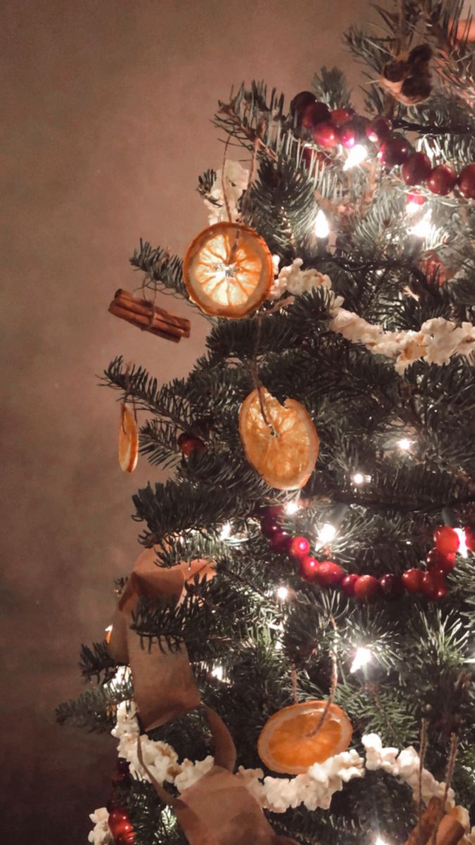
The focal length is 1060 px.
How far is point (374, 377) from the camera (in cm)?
75.4
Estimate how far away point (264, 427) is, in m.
0.770
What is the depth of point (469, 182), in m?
0.760
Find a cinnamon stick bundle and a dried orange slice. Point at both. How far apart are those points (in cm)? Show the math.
Cinnamon stick bundle: at (148, 317), depth ≈ 89.6 cm
Dried orange slice: at (278, 439), depth ≈ 76.3 cm
Gap in the image plane ≈ 14.6 cm
Depth gap = 89.6 - 76.3 = 13.3 cm
Straight-line distance = √(gap in the image plane² + depth gap²) = √(14.6² + 13.3²) = 19.7 cm
